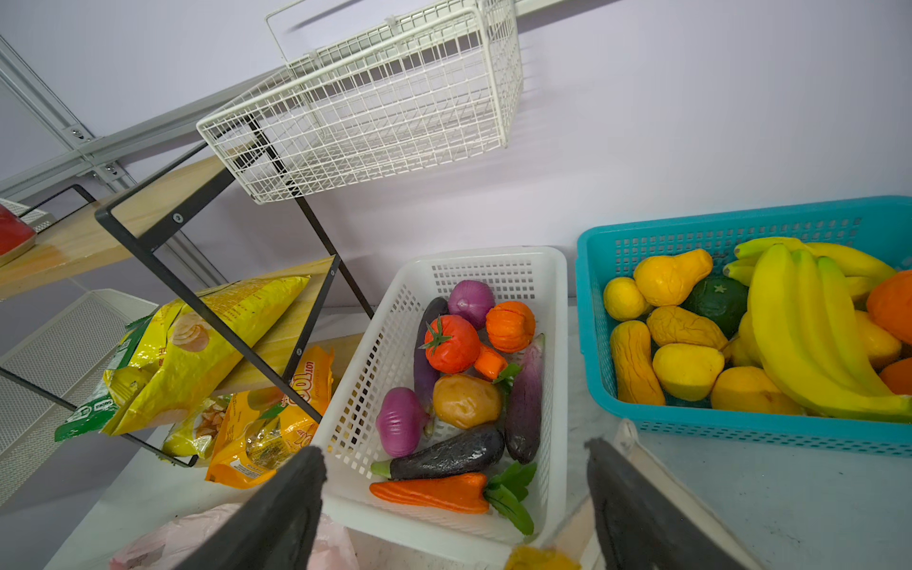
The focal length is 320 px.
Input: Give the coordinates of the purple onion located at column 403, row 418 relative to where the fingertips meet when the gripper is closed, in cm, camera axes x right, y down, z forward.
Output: (-5.4, 10.8, 28.4)
